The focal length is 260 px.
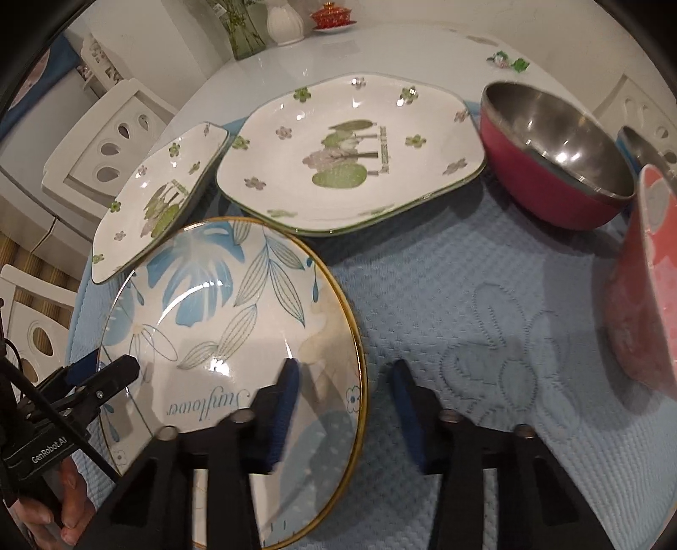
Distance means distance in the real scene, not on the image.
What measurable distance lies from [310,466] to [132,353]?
0.151 metres

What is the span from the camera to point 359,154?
0.550 feet

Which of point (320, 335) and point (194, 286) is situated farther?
point (194, 286)

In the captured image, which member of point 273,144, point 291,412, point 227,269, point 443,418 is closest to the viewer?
point 443,418

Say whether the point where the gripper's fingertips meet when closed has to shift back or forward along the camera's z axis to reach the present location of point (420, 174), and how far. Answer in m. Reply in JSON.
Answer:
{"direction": "forward", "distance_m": 0.020}

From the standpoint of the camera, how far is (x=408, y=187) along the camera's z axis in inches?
5.73

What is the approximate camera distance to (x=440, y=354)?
11.8cm

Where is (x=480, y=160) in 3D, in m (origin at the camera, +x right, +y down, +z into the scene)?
(0.076, -0.075, 0.112)

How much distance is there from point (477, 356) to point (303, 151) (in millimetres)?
187

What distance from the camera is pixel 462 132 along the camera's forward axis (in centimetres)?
13.3

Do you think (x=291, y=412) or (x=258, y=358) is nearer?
(x=291, y=412)

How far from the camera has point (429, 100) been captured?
155 millimetres

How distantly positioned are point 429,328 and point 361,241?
62mm

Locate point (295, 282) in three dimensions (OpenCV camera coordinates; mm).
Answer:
(-23, -8, 130)

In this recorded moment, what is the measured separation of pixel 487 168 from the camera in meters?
0.149

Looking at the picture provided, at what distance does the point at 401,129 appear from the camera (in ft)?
0.559

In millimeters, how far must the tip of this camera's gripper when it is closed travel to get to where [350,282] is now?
46

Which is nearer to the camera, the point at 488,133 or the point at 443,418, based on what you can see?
the point at 443,418

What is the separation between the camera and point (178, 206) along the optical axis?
18.9 centimetres

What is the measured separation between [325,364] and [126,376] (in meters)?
0.132

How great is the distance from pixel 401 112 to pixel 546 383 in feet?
0.718

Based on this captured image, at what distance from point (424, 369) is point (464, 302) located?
41 millimetres

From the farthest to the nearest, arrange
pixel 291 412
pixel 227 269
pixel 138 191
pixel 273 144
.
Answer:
pixel 138 191
pixel 273 144
pixel 227 269
pixel 291 412

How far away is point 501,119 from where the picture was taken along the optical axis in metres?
0.091

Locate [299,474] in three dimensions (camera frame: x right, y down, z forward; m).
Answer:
(-0.019, 0.084, 0.103)

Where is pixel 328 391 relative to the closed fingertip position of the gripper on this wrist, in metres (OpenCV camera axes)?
(-0.006, 0.005, -0.018)

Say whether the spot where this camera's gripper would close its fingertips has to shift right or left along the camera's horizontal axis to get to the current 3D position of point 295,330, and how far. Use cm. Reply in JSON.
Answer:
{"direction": "left", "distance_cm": 2.4}
